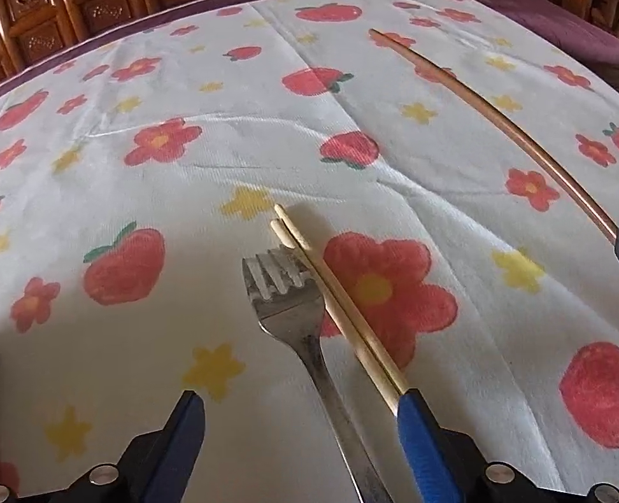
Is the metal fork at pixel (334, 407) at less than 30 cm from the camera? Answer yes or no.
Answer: yes
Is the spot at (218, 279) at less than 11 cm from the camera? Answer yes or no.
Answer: no
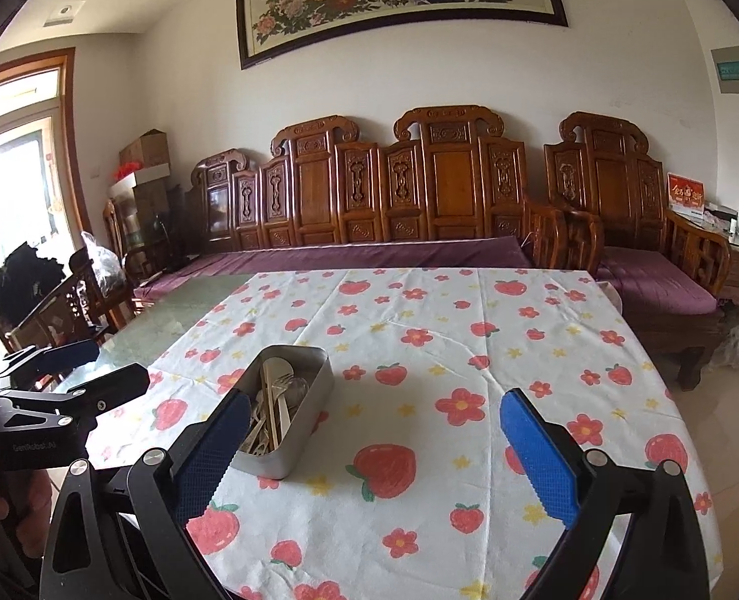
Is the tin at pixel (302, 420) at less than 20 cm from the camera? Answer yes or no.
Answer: no
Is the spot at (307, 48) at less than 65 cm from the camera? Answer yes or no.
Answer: no
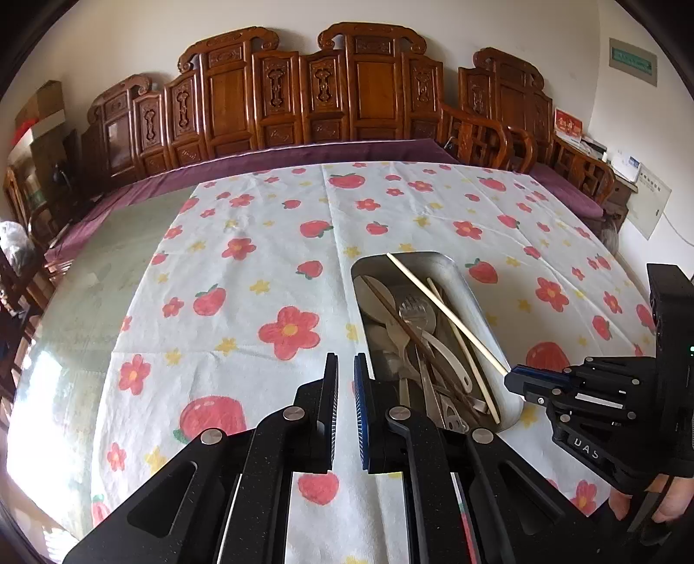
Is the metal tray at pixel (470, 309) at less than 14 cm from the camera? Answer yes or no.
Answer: no
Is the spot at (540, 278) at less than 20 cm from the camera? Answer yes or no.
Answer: no
